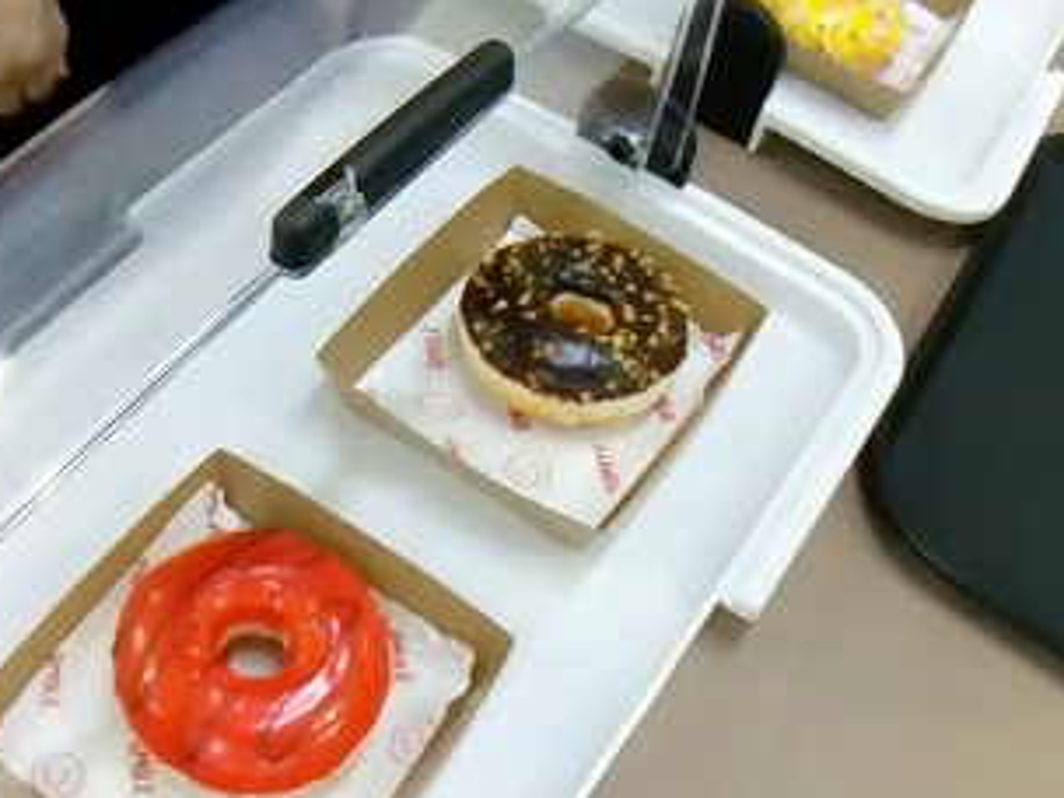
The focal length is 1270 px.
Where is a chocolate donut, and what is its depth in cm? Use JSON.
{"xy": [572, 323], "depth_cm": 50.8}
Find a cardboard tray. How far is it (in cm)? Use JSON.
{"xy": [260, 498], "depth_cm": 45.1}
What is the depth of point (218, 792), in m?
0.413
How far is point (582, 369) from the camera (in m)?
0.487
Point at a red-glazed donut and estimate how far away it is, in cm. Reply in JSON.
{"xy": [253, 736], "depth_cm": 39.2}
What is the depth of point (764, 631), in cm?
47.5
